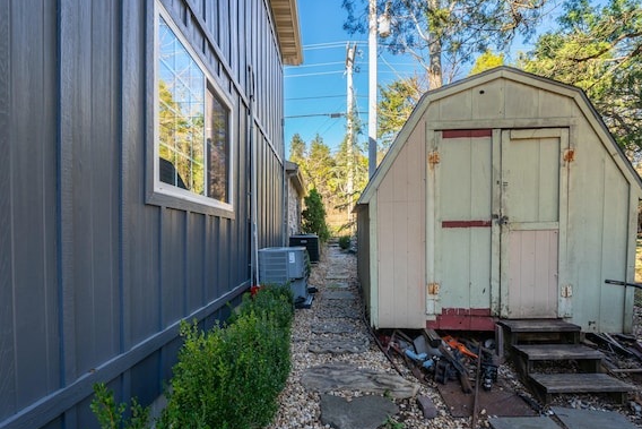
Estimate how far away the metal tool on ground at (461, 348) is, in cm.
332.6
